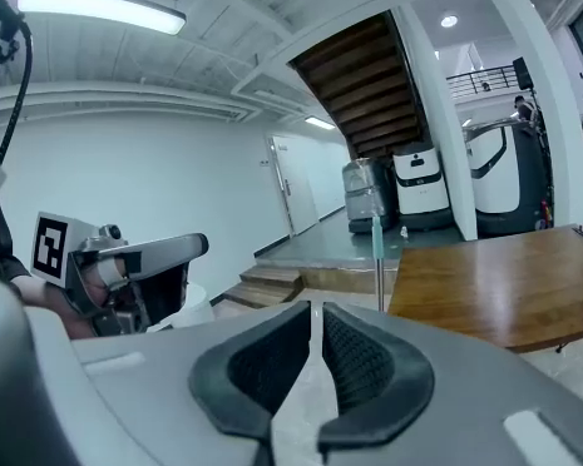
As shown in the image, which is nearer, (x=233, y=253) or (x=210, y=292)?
(x=210, y=292)

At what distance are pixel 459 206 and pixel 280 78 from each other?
99.71 inches

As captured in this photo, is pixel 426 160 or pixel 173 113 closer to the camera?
pixel 426 160

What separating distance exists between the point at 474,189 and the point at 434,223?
61.5 centimetres

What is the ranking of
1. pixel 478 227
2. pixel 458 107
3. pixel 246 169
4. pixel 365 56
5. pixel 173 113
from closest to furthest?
pixel 478 227, pixel 365 56, pixel 173 113, pixel 246 169, pixel 458 107

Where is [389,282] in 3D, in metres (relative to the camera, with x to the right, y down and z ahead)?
(0.869, 0.468, 1.569)

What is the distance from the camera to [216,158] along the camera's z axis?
8.454ft

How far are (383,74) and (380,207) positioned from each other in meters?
1.788

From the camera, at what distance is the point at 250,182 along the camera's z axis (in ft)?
9.921

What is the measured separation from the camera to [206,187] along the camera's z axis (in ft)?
8.088

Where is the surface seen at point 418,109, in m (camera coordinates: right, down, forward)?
(1.832, -1.795, 2.048)

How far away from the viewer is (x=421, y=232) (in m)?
1.968

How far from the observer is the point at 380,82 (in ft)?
6.013

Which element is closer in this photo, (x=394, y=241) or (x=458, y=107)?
(x=394, y=241)

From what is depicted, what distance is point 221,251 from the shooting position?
2.588 metres

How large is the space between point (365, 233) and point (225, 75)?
2922mm

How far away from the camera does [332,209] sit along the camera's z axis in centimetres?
486.0

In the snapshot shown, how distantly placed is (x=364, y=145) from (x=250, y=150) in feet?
6.637

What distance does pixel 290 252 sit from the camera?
284.4cm

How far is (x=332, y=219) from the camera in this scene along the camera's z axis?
427.2 cm

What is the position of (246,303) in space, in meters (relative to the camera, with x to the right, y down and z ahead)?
(-0.529, 0.823, 2.179)

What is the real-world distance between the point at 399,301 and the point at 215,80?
2.967 meters

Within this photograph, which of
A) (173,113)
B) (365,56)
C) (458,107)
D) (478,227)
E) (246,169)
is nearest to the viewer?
(478,227)
